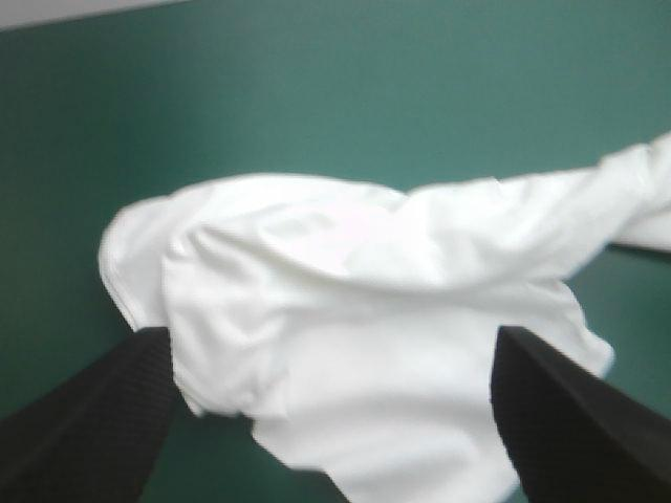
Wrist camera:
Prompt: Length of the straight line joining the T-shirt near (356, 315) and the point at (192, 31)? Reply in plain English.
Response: The segment joining the T-shirt near (356, 315) and the point at (192, 31) has a length of 27.0cm.

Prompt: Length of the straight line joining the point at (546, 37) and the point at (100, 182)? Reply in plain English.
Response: The segment joining the point at (546, 37) and the point at (100, 182) has a length of 37.2cm.

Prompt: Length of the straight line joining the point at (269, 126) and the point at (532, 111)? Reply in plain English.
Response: The segment joining the point at (269, 126) and the point at (532, 111) has a length of 20.3cm.

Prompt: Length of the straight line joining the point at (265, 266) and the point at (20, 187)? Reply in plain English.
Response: The segment joining the point at (265, 266) and the point at (20, 187) has a length of 18.1cm.

